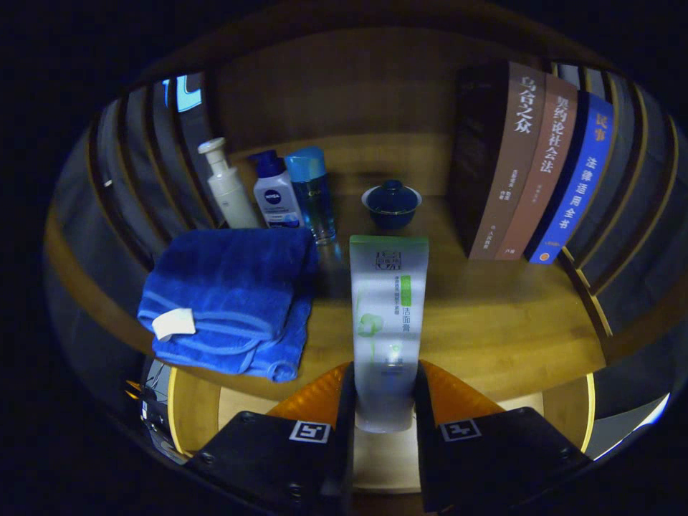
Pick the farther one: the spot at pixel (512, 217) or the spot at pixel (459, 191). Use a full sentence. Between the spot at pixel (512, 217) and the spot at pixel (459, 191), the one lying at greater depth is the spot at pixel (459, 191).
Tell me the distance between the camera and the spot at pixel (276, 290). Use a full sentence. The spot at pixel (276, 290) appears at a camera distance of 7 in.
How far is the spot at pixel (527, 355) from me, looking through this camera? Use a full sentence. From the viewpoint of this photo, the spot at pixel (527, 355) is 6 in away.
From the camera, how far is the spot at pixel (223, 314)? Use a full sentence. Relative to the camera, the spot at pixel (223, 314) sits at a depth of 7 in.
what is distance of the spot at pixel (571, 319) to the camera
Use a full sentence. Along the camera's viewing axis, the spot at pixel (571, 319) is 6 in out.
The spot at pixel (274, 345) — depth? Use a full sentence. The spot at pixel (274, 345) is at a depth of 7 in.
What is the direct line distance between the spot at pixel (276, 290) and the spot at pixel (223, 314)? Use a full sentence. In the real scene, the spot at pixel (276, 290) and the spot at pixel (223, 314) are separated by 2 in, point to point.
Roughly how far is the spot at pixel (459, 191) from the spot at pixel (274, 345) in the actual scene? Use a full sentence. The spot at pixel (274, 345) lies at a distance from the spot at pixel (459, 191) of about 12 in.
